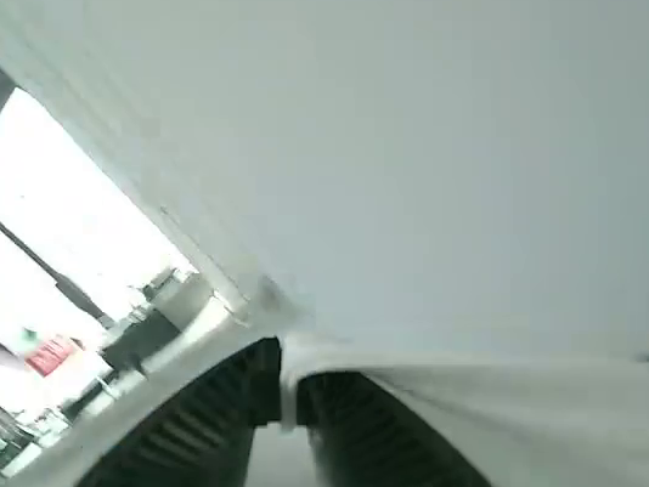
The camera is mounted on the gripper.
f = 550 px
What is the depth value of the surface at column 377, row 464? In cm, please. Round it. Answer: 9 cm
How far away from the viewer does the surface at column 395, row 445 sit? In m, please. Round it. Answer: 0.09 m
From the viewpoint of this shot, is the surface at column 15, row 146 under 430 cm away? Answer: yep
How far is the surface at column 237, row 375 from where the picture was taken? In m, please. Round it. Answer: 0.11 m
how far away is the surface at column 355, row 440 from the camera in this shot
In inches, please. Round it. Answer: 4 in
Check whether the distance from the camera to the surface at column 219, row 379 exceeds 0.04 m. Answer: yep
